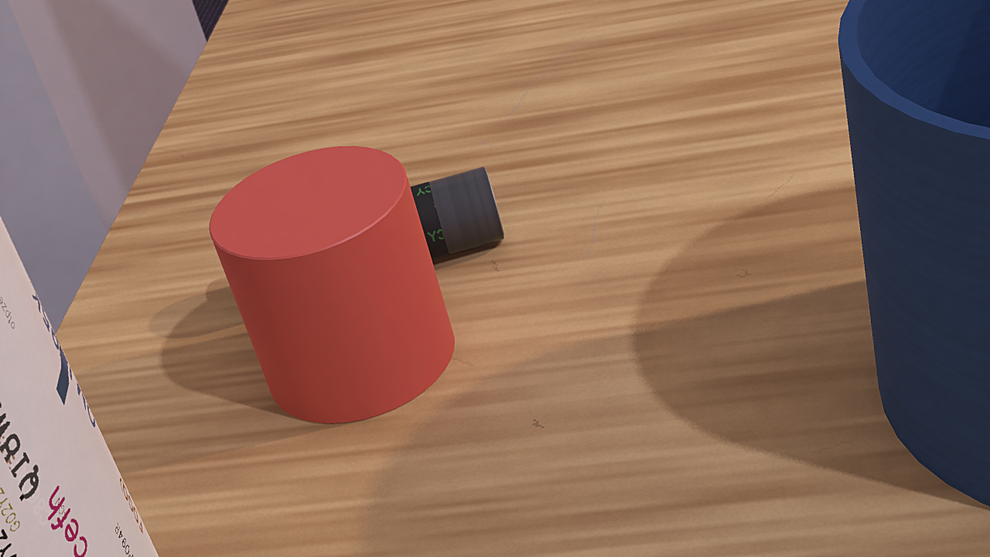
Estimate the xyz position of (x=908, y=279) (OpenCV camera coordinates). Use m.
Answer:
(0.070, 0.000, 0.275)

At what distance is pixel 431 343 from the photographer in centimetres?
35.1

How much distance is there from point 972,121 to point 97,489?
7.37 inches

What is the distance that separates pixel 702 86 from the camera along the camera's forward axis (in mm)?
437

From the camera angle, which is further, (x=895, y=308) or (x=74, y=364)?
(x=74, y=364)

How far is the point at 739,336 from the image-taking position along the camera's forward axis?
0.344 meters

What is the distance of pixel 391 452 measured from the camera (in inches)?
13.30

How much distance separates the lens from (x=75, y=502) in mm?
231

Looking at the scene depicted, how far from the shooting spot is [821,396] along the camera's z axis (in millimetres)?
322

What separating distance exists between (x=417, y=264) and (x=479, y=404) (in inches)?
1.28

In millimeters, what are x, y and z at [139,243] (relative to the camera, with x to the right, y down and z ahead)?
(-95, -9, 435)

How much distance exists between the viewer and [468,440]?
1.101ft

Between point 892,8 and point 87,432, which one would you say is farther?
point 892,8

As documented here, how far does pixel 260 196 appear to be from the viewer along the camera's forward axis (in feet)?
1.144

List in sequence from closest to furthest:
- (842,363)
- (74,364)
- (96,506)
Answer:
(96,506) → (842,363) → (74,364)

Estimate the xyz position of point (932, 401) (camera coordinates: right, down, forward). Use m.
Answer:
(0.077, 0.022, 0.286)

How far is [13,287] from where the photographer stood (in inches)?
8.73

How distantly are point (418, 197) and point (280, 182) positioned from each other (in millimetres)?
45

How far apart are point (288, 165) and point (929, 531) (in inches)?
6.18

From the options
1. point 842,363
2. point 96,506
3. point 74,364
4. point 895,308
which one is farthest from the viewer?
point 74,364

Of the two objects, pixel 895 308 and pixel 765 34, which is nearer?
pixel 895 308

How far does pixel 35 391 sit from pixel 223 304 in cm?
17.7

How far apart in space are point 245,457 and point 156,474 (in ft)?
0.065
